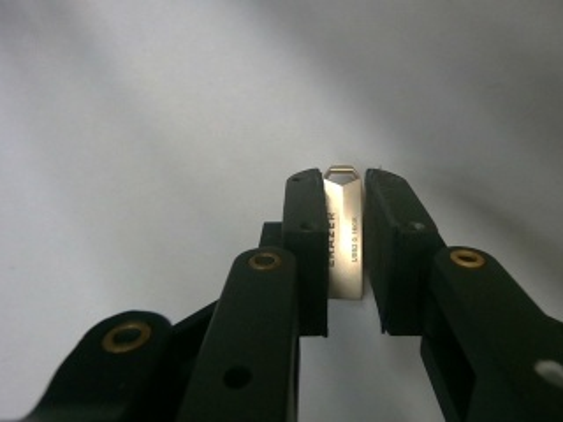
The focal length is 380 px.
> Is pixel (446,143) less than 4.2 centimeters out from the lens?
no
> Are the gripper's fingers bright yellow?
No, they're black or very dark
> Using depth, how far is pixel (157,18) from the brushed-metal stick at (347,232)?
12.1 centimeters
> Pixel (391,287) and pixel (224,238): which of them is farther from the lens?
pixel (224,238)
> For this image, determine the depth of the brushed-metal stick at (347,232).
9.6 centimeters
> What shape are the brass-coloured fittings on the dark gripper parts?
Round, like small rings
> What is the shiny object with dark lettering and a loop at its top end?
It looks like a metal USB stick.
